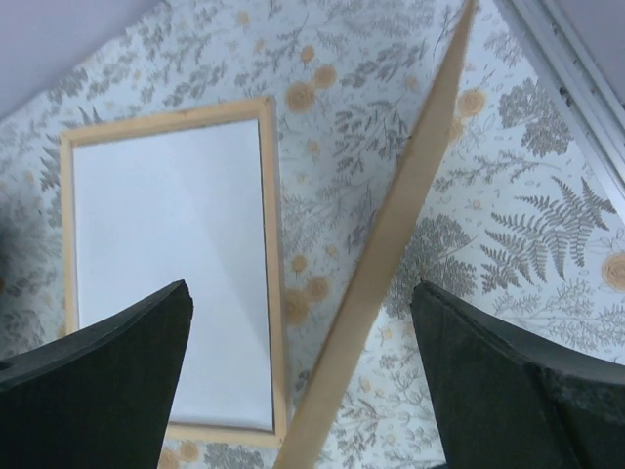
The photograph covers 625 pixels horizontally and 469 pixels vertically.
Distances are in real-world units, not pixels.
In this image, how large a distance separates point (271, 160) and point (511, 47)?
300 millimetres

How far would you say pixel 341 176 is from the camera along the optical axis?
0.519m

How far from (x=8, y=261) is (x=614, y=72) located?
0.858 metres

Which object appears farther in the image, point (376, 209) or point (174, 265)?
point (174, 265)

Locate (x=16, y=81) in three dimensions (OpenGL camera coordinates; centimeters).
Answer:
(-43.9, 22.6, -61.1)

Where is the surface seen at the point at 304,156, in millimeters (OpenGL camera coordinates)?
(-11, 97, -532)

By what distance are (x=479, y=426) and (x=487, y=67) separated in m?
0.474

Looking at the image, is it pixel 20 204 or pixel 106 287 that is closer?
pixel 106 287

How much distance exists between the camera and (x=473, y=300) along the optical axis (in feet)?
1.562

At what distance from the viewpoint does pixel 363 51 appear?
51.5 cm

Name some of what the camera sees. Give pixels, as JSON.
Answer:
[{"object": "board", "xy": [393, 244]}]

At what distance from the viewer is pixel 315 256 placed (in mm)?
525

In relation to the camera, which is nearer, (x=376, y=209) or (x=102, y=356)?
(x=102, y=356)

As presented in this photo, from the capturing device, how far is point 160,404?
11.7 centimetres

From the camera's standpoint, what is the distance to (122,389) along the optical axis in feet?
0.303

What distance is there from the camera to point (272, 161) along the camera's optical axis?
0.529 meters

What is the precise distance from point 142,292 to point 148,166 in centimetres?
17.8

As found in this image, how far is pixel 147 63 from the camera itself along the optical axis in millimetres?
596
